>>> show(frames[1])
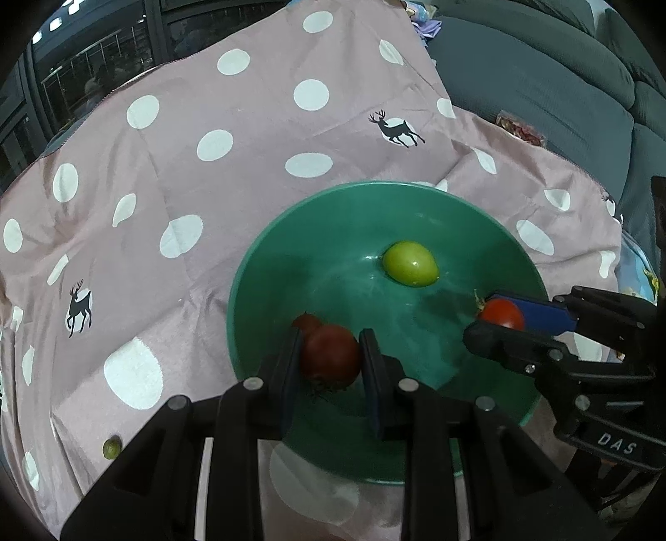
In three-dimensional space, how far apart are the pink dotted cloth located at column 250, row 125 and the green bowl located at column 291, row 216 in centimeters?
~32.7 centimetres

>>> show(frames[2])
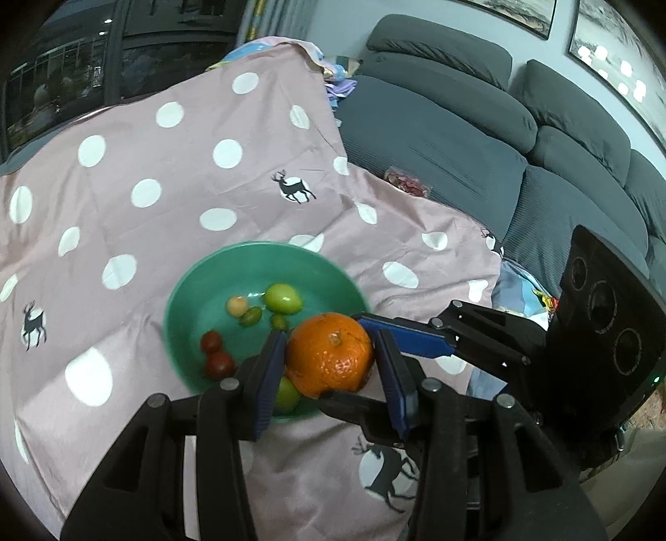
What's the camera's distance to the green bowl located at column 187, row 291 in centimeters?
~23.8 centimetres

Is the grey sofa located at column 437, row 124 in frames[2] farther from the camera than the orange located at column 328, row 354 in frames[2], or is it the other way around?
The grey sofa

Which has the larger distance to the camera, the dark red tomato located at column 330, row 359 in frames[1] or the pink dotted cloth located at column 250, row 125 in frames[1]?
The pink dotted cloth

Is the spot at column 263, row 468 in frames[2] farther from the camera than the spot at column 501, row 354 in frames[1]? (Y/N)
Y

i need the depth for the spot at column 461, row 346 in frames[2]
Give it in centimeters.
~13.0 centimetres

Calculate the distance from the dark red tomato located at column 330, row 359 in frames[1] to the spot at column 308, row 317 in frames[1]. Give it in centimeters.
~9.4 centimetres

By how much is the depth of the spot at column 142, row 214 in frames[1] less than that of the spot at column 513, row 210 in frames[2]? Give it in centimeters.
30.3 centimetres

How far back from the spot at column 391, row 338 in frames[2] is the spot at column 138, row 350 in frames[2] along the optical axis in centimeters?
~10.7 centimetres

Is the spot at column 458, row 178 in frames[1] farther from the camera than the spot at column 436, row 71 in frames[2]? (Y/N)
N

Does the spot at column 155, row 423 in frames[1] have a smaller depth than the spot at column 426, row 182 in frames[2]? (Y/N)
Y

